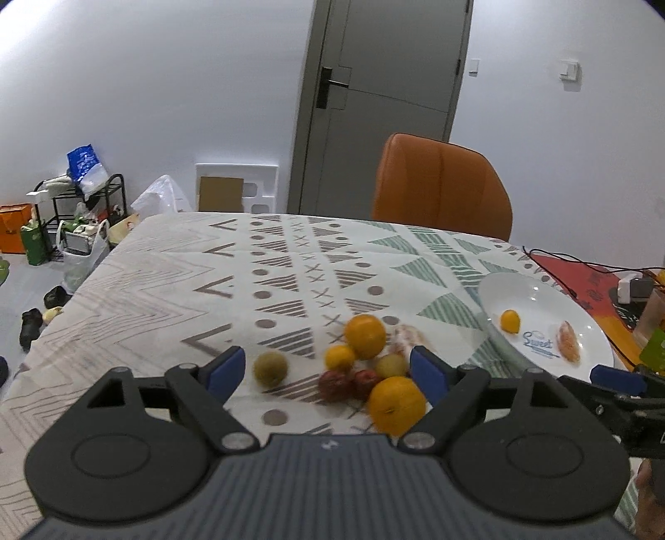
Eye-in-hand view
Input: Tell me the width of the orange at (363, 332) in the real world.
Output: around 32 millimetres
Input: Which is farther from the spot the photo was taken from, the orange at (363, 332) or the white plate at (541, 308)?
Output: the white plate
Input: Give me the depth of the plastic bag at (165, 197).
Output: around 1364 millimetres
